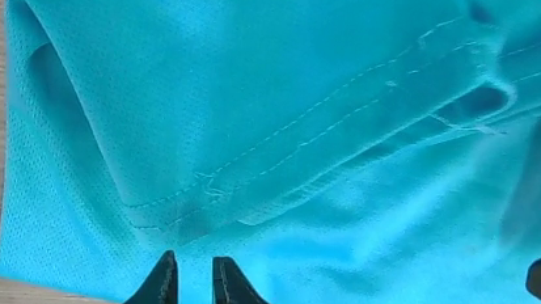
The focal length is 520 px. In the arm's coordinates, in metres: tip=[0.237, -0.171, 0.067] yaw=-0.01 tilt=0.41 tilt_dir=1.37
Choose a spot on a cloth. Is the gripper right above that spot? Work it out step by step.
Cloth: at (284, 92)
Where the gripper would land: (193, 238)
Gap right in the picture ≈ 0.028 m
Gap up in the picture ≈ 0.045 m
Picture right, in the arm's axes = (cos(yaw), sin(yaw)) = (cos(-0.01), sin(-0.01)) = (1.000, -0.010)
Picture up, in the arm's axes = (-sin(yaw), cos(yaw)) = (0.010, 1.000)
Move = gap right × picture right + gap up × picture up = 0.028 × (1.000, -0.010) + 0.045 × (0.010, 1.000) = (0.028, 0.045) m
Goal = tip + move = (0.237, -0.171) + (0.028, 0.045) = (0.265, -0.126) m
Length of the move = √(0.028² + 0.045²) = 0.053 m
Lined up (within 0.02 m)? 0.053 ≥ 0.02, so no
